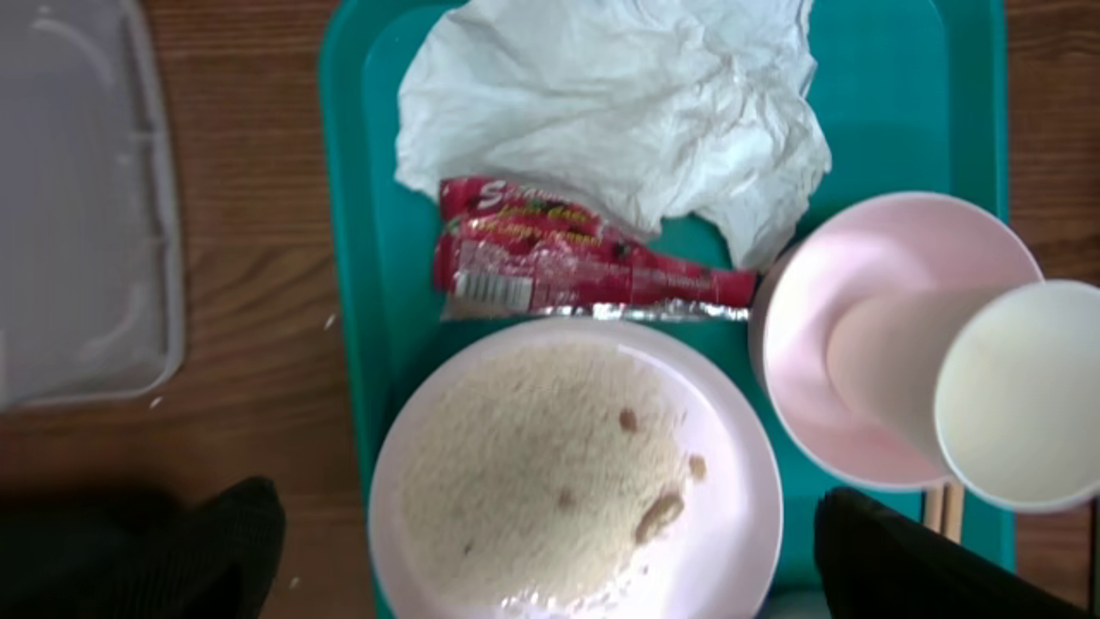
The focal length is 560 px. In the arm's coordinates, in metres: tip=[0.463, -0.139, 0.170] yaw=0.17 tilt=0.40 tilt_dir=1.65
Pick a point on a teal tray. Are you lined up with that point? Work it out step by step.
Teal tray: at (906, 97)
Spot straight below the gripper: (538, 366)
Error right in the image ≈ 0.172 m
Error up in the image ≈ 0.128 m
Image right, in the arm's axes = (cos(yaw), sin(yaw)) = (cos(0.17), sin(0.17)) = (0.986, 0.169)
Image up, in the arm's axes = (-sin(yaw), cos(yaw)) = (-0.169, 0.986)
Move = error right × image right + error up × image up = 0.172 × (0.986, 0.169) + 0.128 × (-0.169, 0.986) = (0.148, 0.155) m
Goal = tip + move = (0.463, -0.139) + (0.148, 0.155) = (0.611, 0.016) m
Length of the move = √(0.148² + 0.155²) = 0.214 m
Lined up (within 0.02 m)? 0.214 ≥ 0.02, so no
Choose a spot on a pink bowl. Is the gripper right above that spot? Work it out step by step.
Pink bowl: at (915, 241)
Spot straight below the gripper: (538, 366)
Error right in the image ≈ 0.153 m
Error up in the image ≈ 0.057 m
Image right, in the arm's axes = (cos(yaw), sin(yaw)) = (cos(0.17), sin(0.17)) = (0.986, 0.169)
Image up, in the arm's axes = (-sin(yaw), cos(yaw)) = (-0.169, 0.986)
Move = error right × image right + error up × image up = 0.153 × (0.986, 0.169) + 0.057 × (-0.169, 0.986) = (0.141, 0.082) m
Goal = tip + move = (0.463, -0.139) + (0.141, 0.082) = (0.604, -0.057) m
Length of the move = √(0.141² + 0.082²) = 0.163 m
Lined up (within 0.02 m)? 0.163 ≥ 0.02, so no
